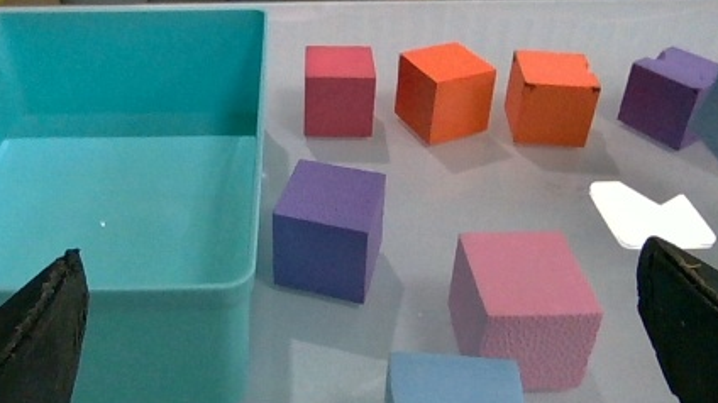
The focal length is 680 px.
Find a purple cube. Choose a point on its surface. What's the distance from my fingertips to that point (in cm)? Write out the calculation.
Where the fingertips would meet: pixel (341, 245), depth ~ 10.2 cm
Purple cube: pixel (329, 210), depth ~ 40.3 cm
Forward = object depth - fingertip depth = 40.3 - 10.2 = 30.1 cm
Right of the fingertips ~ 1.9 cm
Down from the fingertips ~ 4.3 cm
Total distance = sqrt(forward**2 + right**2 + down**2) = sqrt(30.1**2 + 1.9**2 + 4.3**2) = 30.5 cm
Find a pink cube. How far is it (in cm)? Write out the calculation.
Pixel: (525, 305)
Edge pixels: (525, 232), (525, 390)
Size in the image = 390 - 232 = 158 px
Real size ~ 8.4 cm
Depth = focal length * real size / size in the image = 680 * 8.4 / 158 = 36.2 cm
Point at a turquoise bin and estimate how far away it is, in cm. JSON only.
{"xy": [100, 134], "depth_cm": 59.2}
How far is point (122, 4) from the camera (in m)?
1.014
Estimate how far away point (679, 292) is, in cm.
8.9
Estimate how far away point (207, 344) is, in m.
0.319
